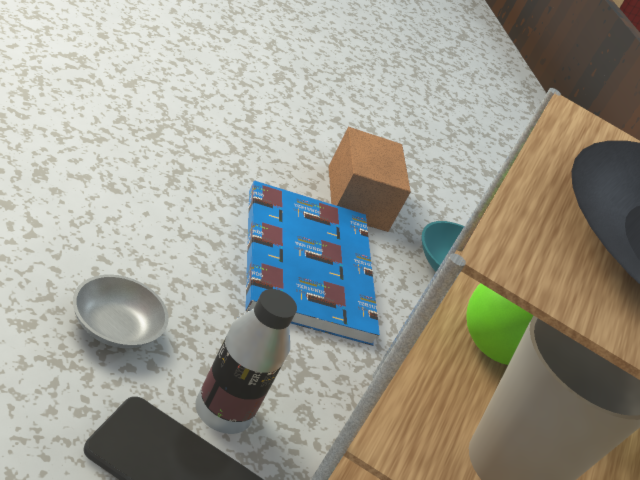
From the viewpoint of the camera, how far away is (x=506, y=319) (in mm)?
723

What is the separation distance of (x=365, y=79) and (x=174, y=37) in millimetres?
272

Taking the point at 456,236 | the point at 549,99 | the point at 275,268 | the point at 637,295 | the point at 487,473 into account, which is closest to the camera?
the point at 637,295

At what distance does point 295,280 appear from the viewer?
38.95 inches

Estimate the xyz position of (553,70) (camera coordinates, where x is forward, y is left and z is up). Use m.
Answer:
(1.696, -0.383, 0.278)

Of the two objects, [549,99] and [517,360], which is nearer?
[517,360]

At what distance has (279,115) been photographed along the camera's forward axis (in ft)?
4.076

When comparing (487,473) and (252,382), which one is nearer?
(487,473)

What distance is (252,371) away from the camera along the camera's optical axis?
78.7cm

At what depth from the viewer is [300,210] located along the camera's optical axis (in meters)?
1.081

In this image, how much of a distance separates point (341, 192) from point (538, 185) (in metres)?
0.483

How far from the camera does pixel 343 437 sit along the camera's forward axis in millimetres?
625

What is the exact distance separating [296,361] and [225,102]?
406mm

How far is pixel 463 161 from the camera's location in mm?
1337

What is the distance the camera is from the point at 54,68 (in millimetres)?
1130

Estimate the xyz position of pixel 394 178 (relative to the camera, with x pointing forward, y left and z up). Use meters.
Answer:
(1.116, -0.080, 0.066)

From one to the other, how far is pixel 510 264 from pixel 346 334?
0.429 metres
